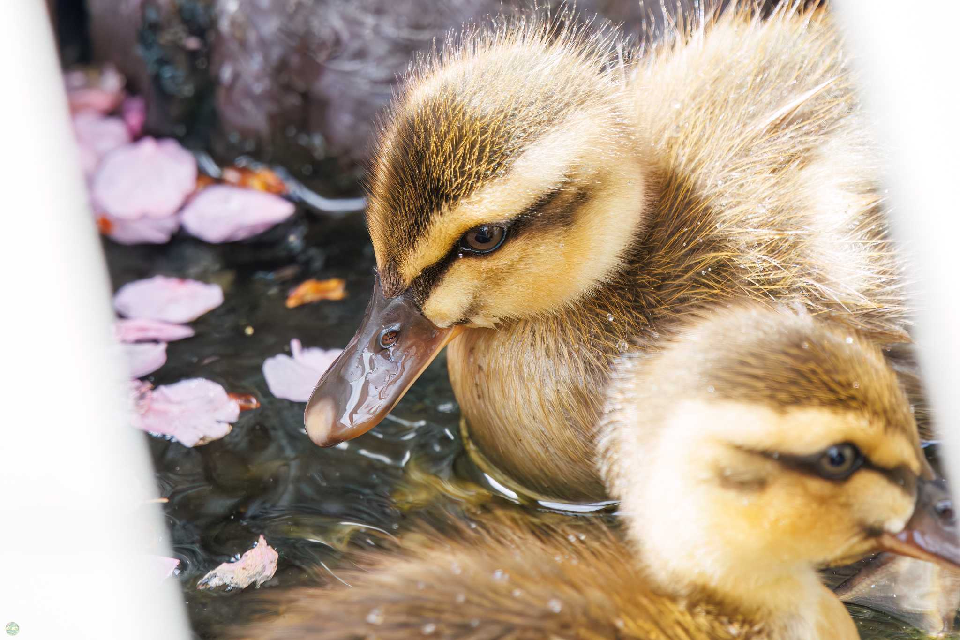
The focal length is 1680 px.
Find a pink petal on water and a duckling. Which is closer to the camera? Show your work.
Pink petal on water: at (233, 213), depth ≈ 24.8 cm
Duckling: at (602, 219), depth ≈ 18.5 cm
Compare the depths: 18.5 < 24.8
Closer: duckling
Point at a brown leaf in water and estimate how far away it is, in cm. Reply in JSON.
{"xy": [317, 292], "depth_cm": 23.2}
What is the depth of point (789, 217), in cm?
19.2
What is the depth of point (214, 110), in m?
0.263
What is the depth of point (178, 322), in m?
0.225
